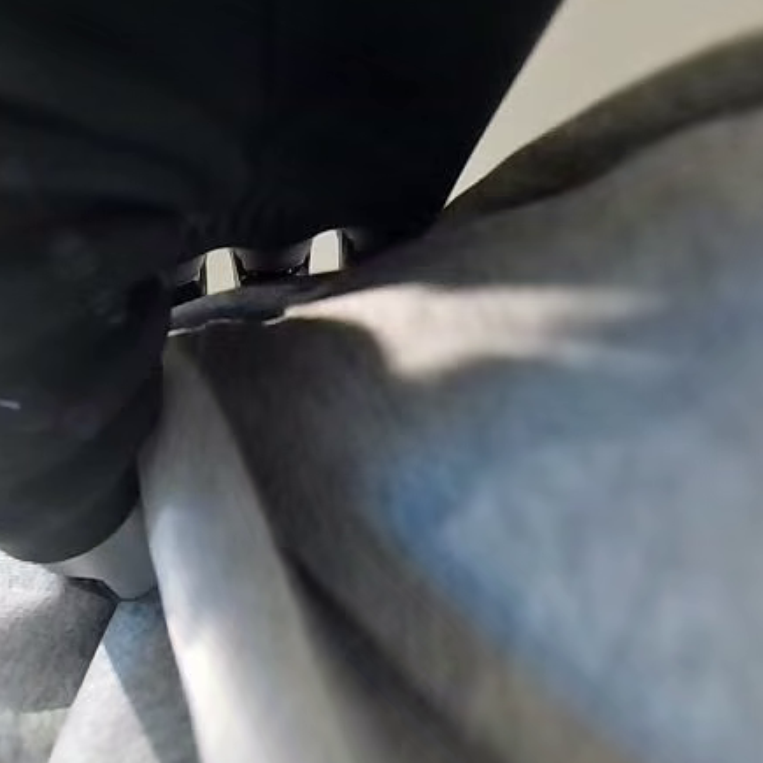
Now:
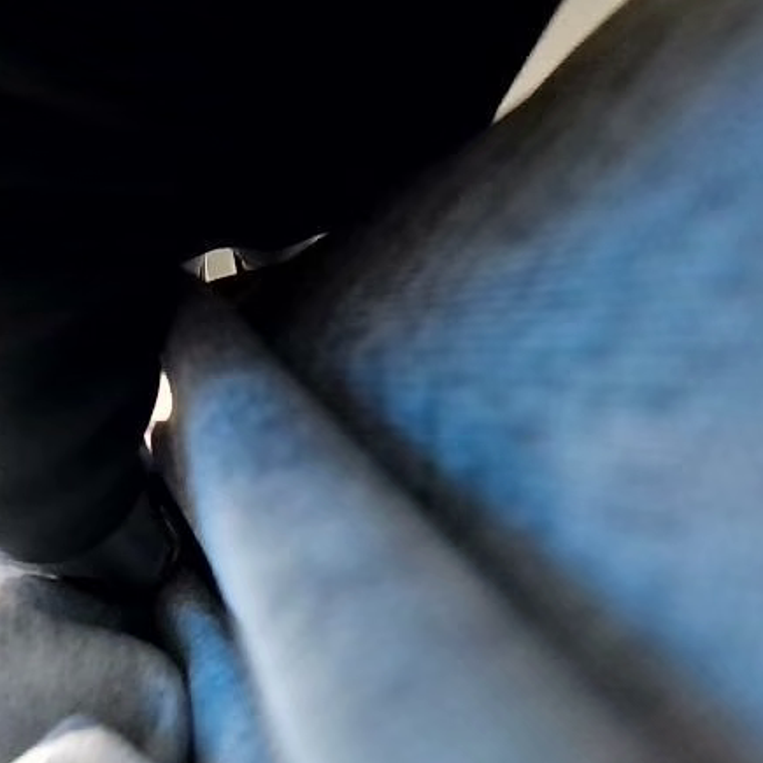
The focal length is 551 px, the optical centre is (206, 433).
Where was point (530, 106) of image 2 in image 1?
on the gripper
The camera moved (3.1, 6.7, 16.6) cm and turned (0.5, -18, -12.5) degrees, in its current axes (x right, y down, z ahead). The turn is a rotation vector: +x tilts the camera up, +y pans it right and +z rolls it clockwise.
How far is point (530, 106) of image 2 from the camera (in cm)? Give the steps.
Same point in image 1: it moves with the camera, so can't triangulate
Depth by eye ≈ 6.9 cm
